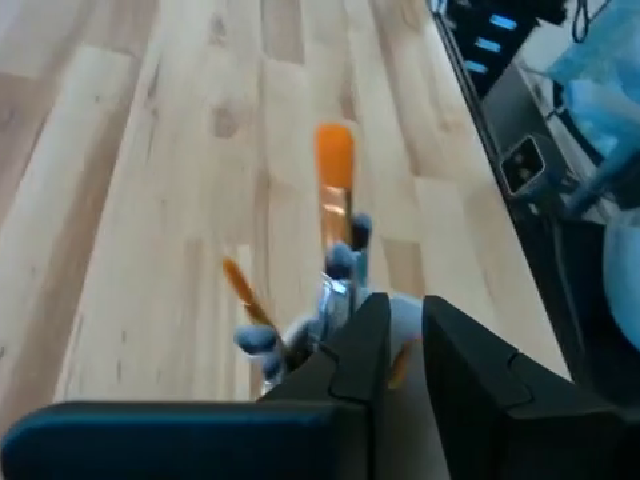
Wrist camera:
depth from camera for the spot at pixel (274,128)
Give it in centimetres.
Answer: 35.7 centimetres
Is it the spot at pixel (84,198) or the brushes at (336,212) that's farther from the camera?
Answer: the spot at pixel (84,198)
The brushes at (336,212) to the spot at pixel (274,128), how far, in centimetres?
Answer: 24.4 centimetres
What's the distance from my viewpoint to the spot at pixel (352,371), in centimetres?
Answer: 6.6 centimetres
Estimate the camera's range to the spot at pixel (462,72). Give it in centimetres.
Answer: 51.3 centimetres
